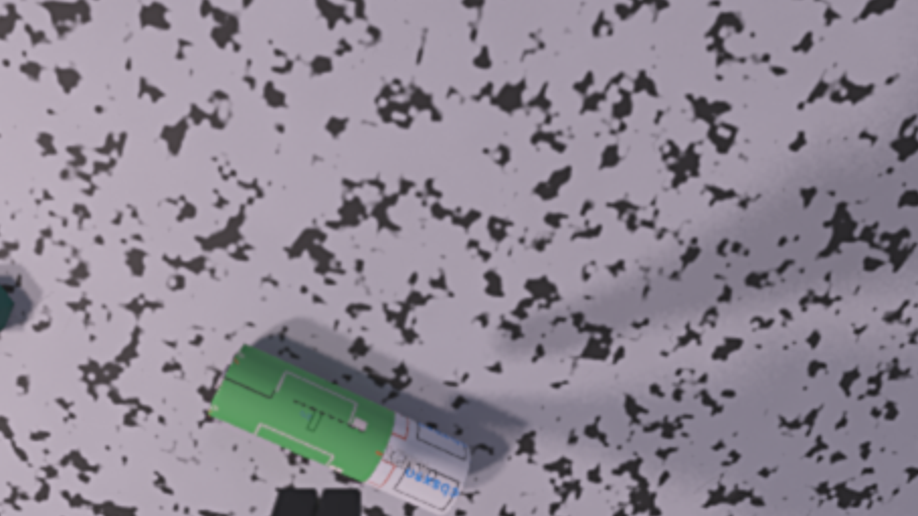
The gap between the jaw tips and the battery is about 30mm.
